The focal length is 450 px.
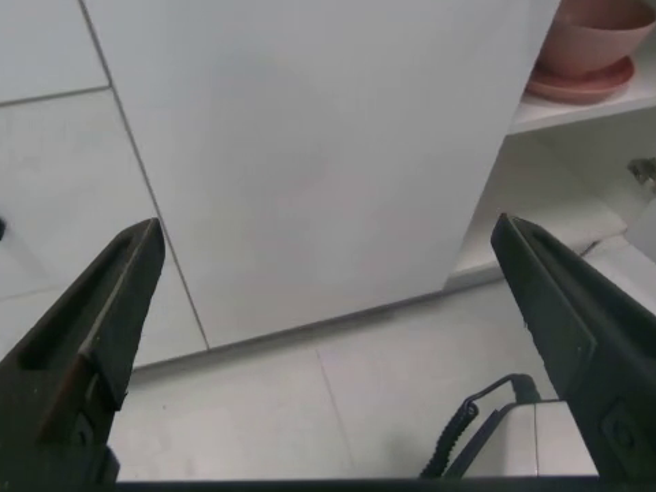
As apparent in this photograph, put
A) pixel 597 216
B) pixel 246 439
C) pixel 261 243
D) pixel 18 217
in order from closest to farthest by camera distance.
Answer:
pixel 18 217 → pixel 261 243 → pixel 246 439 → pixel 597 216

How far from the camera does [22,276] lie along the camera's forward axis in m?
0.432

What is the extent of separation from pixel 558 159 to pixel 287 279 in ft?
2.155

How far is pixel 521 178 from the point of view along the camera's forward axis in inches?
35.36

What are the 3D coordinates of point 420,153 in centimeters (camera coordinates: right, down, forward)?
(9.8, -9.9, 49.1)

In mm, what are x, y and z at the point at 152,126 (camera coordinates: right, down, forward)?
(-145, -98, 359)

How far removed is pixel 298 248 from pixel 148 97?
25.6cm

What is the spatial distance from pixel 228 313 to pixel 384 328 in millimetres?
326

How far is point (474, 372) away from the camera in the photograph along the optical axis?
2.552 ft

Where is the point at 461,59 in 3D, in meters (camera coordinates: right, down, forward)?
(0.120, -0.170, 0.417)

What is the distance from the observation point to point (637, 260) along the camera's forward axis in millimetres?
976

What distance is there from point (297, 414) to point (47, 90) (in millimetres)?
574

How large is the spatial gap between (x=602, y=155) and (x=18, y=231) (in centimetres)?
90.7

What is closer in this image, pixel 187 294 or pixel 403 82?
pixel 403 82

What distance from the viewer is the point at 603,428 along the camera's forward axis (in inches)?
3.41

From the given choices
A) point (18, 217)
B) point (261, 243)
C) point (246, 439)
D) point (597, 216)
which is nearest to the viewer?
point (18, 217)

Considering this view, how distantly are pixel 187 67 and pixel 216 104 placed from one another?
3.9 centimetres

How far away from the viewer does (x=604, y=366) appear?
0.086 metres

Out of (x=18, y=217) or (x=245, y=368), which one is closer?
(x=18, y=217)

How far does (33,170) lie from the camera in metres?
0.351

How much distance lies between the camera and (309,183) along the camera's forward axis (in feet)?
1.538

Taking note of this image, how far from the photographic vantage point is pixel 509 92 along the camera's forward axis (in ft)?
1.544

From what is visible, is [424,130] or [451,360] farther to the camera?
[451,360]
